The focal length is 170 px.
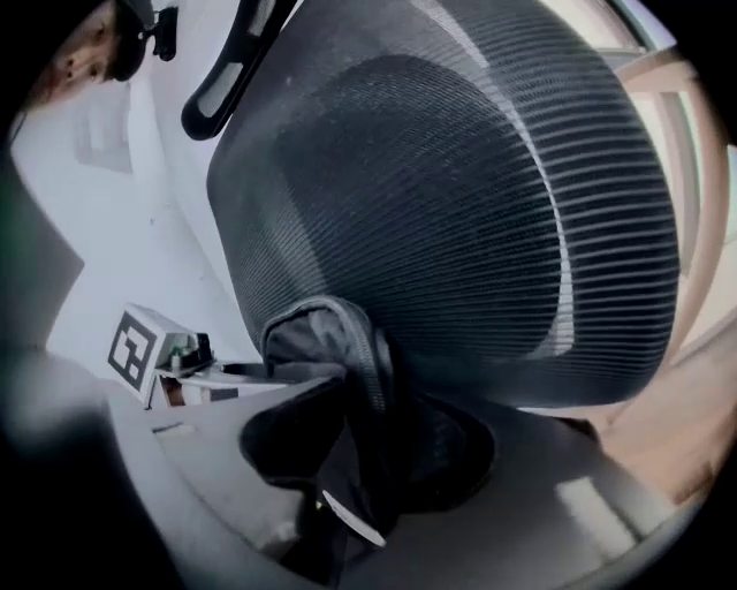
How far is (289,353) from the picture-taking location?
0.135 m

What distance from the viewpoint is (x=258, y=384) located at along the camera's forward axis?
0.393ft

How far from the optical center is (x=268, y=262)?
15.7 cm

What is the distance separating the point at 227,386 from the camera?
10.4cm

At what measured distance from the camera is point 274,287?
0.160 meters

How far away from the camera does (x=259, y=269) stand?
16.4cm

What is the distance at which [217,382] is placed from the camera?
10.4cm

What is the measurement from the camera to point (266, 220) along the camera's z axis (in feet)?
0.494

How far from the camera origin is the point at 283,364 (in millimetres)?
139
